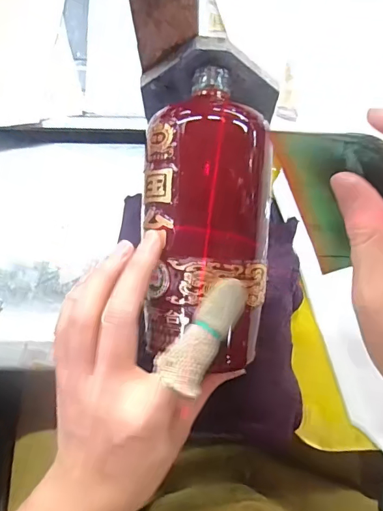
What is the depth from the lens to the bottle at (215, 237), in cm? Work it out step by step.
Edge pixels: (218, 67), (211, 371)
True size across the line of sight ≈ 19.7 cm
Size in pixels = √((218 − 211)² + (371 − 67)²) = 304 px
Focal length ≈ 430 px
Distance = focal length × true size ÷ size in pixels = 430 × 19.7 ÷ 304 = 27.9 cm
